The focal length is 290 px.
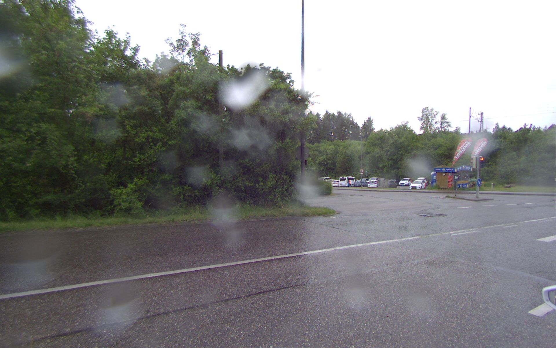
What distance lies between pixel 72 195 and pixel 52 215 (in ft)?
2.38

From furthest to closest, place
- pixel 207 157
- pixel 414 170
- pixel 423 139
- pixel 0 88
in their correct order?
pixel 423 139 > pixel 414 170 > pixel 207 157 > pixel 0 88

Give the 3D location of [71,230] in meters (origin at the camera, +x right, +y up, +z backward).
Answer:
(-5.16, -1.29, -7.05)

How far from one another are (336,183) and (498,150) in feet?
101

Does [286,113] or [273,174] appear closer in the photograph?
[286,113]

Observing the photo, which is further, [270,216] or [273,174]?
[273,174]

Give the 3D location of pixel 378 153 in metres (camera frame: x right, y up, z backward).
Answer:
(23.29, 5.05, -67.58)

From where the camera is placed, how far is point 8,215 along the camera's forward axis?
7.63 m

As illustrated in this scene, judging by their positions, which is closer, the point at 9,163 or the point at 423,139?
the point at 9,163

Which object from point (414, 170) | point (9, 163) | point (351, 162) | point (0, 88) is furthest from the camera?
point (351, 162)

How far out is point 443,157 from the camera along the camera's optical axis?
2373 inches

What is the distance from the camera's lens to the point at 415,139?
68.3 m

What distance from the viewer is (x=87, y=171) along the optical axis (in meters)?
9.57

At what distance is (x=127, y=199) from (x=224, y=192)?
3802 millimetres

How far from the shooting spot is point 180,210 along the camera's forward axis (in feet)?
31.7

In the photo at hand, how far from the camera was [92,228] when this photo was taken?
24.1 feet

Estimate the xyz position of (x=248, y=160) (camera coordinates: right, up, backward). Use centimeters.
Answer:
(-125, 59, -1110)

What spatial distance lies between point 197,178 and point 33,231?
4866 mm

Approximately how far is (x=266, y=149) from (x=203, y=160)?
2.86 metres

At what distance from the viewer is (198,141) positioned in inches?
427

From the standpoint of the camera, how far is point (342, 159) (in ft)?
242

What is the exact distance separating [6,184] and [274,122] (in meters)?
8.91

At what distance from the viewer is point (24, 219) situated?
7.80 metres
